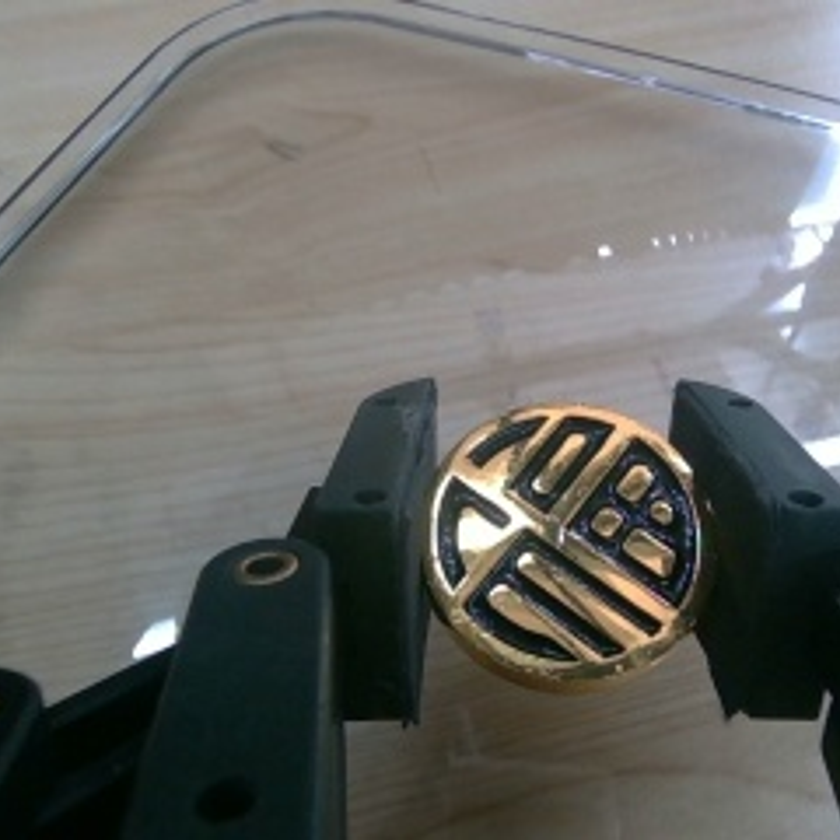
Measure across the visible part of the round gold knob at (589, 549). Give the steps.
Physical size ≈ 3.0 cm
Edge pixels: (428, 549), (701, 549)
Apparent size = 701 − 428 = 273 px
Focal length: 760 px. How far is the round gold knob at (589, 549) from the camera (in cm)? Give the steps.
Depth = focal length × physical size / apparent size = 760 × 3.0 / 273 = 8.4 cm
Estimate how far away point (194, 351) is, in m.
0.149
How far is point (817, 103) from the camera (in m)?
0.188
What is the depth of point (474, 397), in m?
0.144
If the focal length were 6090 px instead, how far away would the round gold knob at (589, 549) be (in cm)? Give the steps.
Depth = focal length × physical size / apparent size = 6090 × 3.0 / 273 = 66.9 cm
